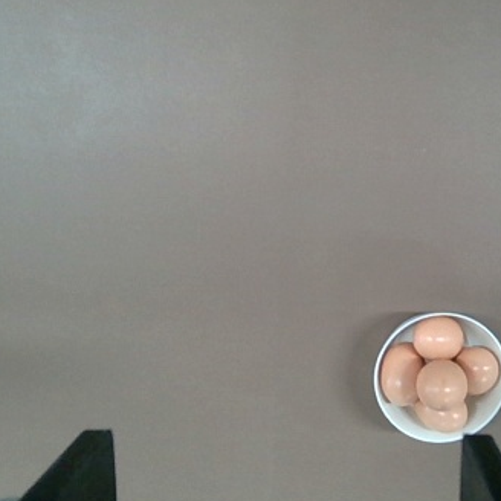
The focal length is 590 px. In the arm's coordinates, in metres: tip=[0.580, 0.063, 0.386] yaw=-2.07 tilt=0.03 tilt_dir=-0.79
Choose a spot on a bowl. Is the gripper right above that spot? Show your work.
Bowl: at (483, 405)
Where the gripper would land: (313, 259)
Offset right in the picture ~ 0.151 m
Offset up in the picture ~ -0.130 m
Picture right, in the arm's axes = (cos(yaw), sin(yaw)) = (cos(-2.07), sin(-2.07)) = (-0.479, -0.878)
Picture up, in the arm's axes = (-sin(yaw), cos(yaw)) = (0.878, -0.479)
Move = offset right * picture right + offset up * picture up = 0.151 * (-0.479, -0.878) + (-0.130) * (0.878, -0.479) = (-0.186, -0.070) m
Goal = tip + move = (0.580, 0.063) + (-0.186, -0.070) = (0.394, -0.007) m
Length of the move = sqrt((-0.186)**2 + (-0.070)**2) = 0.199 m
Lined up (within 0.02 m)? 0.199 >= 0.02, so no
